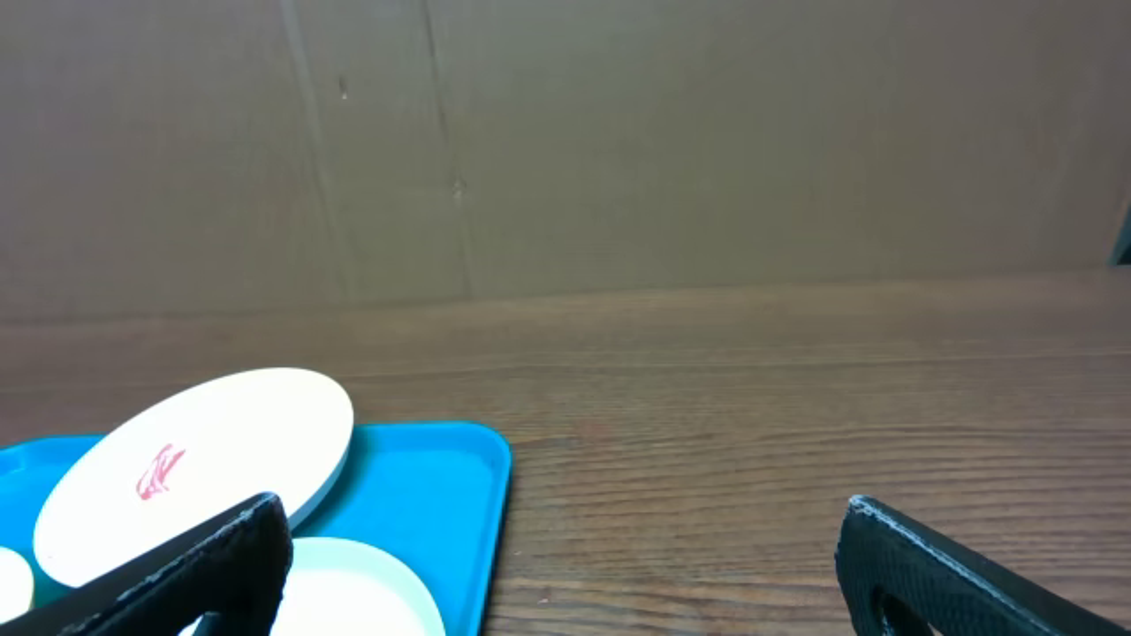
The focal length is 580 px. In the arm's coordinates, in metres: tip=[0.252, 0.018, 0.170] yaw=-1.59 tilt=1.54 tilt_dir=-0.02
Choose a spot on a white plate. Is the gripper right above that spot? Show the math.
White plate: at (195, 469)
Where the gripper would land: below the picture
Error right in the picture ≈ -0.273 m
Error up in the picture ≈ 0.238 m
Picture right, in the arm's axes = (cos(yaw), sin(yaw)) = (cos(-1.59), sin(-1.59)) = (-0.019, -1.000)
Picture up, in the arm's axes = (-sin(yaw), cos(yaw)) = (1.000, -0.019)
Move = error right × picture right + error up × picture up = -0.273 × (-0.019, -1.000) + 0.238 × (1.000, -0.019) = (0.243, 0.268) m
Goal = tip + move = (0.252, 0.018) + (0.243, 0.268) = (0.495, 0.286) m
Length of the move = √(0.243² + 0.268²) = 0.362 m
Lined up (within 0.02 m)? 0.362 ≥ 0.02, so no
